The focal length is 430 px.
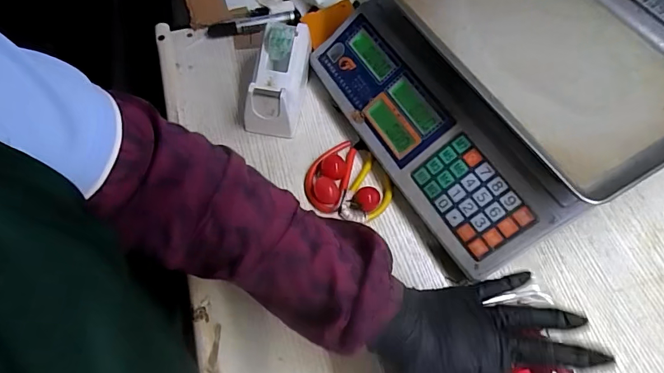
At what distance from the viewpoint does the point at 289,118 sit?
1.621 ft

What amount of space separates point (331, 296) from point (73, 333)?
6.49 inches

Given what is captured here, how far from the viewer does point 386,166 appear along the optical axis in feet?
1.61

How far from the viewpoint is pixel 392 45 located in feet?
1.65

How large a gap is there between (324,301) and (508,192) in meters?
0.21

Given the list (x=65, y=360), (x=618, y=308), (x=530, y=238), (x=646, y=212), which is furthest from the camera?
(x=646, y=212)

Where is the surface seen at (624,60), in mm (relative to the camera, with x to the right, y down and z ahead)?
(301, -131, 457)

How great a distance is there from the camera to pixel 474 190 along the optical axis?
0.43 meters

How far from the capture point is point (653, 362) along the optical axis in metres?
0.43

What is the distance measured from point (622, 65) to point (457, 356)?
35.2cm

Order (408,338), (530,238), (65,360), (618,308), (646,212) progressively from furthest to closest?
(646,212) > (618,308) > (530,238) > (408,338) > (65,360)

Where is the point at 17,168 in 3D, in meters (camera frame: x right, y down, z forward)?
(-0.150, -0.009, 0.195)

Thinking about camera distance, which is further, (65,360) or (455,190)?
(455,190)

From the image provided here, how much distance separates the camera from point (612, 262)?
0.47 meters

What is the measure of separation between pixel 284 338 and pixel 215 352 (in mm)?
66

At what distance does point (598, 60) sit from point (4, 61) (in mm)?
508

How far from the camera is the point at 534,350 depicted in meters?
0.33

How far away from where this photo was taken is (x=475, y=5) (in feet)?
1.53

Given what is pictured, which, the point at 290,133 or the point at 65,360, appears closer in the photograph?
the point at 65,360

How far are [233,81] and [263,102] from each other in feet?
0.37

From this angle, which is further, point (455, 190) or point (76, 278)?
point (455, 190)

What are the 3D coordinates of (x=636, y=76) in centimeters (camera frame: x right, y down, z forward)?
(30.8, -11.3, 44.9)

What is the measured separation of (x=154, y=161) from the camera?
0.27 metres
